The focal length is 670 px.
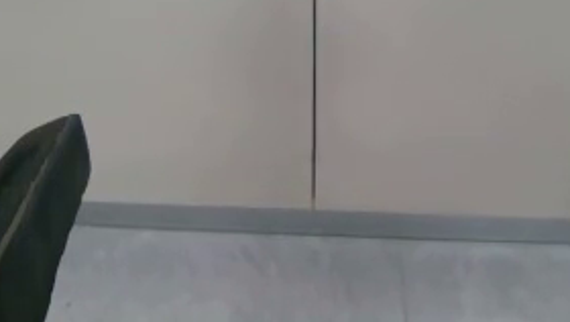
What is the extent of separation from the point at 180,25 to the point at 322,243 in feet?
1.48

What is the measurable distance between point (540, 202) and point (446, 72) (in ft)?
0.85

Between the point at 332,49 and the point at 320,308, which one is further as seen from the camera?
the point at 320,308

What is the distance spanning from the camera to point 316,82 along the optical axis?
2.436ft

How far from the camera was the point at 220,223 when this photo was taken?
3.346 ft

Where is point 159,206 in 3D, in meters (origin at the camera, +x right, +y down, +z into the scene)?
(-0.189, 0.068, 1.002)

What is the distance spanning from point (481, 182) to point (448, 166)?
5.4cm

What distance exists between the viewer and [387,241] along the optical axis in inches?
40.04

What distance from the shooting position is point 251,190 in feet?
2.88

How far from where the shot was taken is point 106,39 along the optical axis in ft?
2.34

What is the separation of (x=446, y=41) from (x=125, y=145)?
0.41 meters

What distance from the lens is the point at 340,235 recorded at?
3.350ft

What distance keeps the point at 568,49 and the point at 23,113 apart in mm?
621

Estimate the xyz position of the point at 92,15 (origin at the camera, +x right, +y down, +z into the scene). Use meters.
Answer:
(-0.201, -0.152, 0.691)

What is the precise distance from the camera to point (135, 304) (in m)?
0.94

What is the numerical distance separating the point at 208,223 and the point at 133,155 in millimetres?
223

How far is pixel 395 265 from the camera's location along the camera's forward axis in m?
0.98

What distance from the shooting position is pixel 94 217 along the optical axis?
40.31 inches

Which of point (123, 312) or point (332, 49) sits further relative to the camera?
point (123, 312)

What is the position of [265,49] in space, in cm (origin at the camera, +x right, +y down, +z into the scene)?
(-2.1, -11.9, 71.3)

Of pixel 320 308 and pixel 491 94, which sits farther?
pixel 320 308
